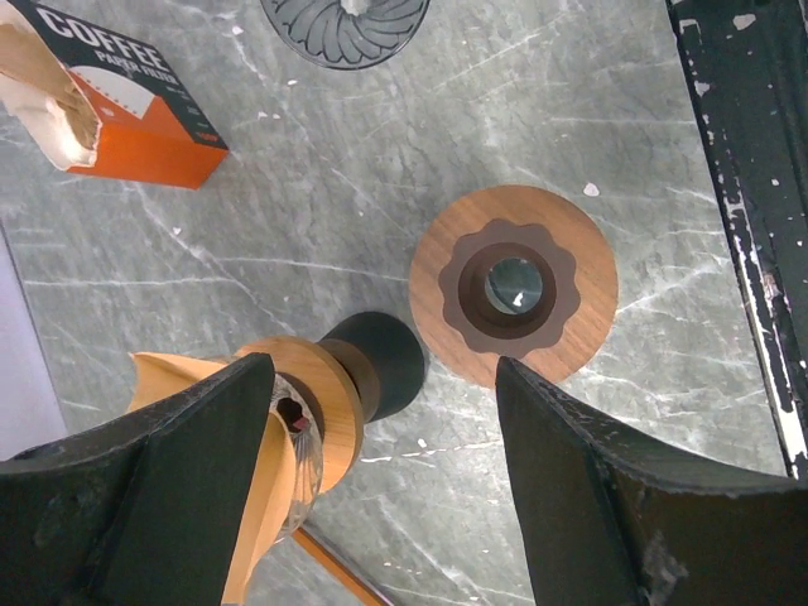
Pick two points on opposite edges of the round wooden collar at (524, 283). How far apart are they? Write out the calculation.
Physical size ≈ 9.8 cm
Edges: (409, 291), (617, 278)
Size in pixels = √((617 − 409)² + (291 − 278)²) = 208 px
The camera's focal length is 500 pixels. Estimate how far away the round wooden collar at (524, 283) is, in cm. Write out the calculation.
Distance from the camera = focal length × physical size / size in pixels = 500 × 9.8 / 208 = 23.6 cm
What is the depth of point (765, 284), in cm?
31.8
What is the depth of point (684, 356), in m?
0.342
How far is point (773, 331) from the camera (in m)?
0.320
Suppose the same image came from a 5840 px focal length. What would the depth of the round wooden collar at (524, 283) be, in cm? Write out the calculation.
Distance from the camera = focal length × physical size / size in pixels = 5840 × 9.8 / 208 = 275.2 cm
